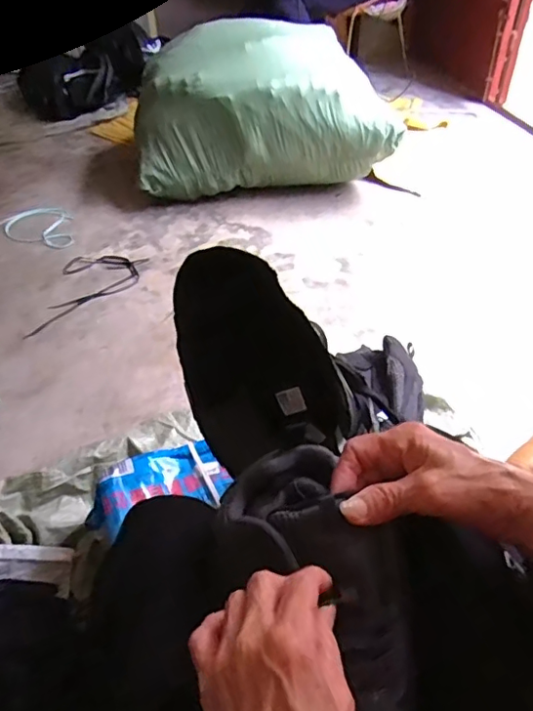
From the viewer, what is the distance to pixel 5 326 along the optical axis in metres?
1.387

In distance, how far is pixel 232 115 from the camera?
150.0 cm

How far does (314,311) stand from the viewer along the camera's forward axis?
4.478 feet

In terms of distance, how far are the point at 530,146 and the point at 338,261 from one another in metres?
1.082

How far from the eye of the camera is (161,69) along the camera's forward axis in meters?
1.523

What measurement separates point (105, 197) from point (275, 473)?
1.618 meters

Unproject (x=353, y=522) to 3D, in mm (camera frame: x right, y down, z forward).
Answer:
(56, 106, 350)

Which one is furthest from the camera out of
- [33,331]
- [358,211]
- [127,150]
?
[127,150]

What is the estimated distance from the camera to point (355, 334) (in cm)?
127.3

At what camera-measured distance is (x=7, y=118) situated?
7.366 feet

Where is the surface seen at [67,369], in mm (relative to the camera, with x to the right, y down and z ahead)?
(-447, 32, 1233)

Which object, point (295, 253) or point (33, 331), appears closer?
point (33, 331)

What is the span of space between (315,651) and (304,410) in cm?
30.9

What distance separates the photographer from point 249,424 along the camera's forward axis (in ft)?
1.877

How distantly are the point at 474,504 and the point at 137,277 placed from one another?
120.5 centimetres

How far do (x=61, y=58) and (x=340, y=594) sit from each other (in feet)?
8.238

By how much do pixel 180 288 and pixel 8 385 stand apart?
0.854 metres

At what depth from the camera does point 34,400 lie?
1.163 meters

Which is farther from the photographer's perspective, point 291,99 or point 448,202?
point 448,202

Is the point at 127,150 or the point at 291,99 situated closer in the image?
the point at 291,99

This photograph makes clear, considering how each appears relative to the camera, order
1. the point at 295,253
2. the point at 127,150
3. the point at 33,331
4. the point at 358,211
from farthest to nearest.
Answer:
the point at 127,150, the point at 358,211, the point at 295,253, the point at 33,331

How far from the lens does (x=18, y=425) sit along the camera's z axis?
3.649ft

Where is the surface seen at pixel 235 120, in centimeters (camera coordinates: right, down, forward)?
(-8.5, -64.6, 150.8)
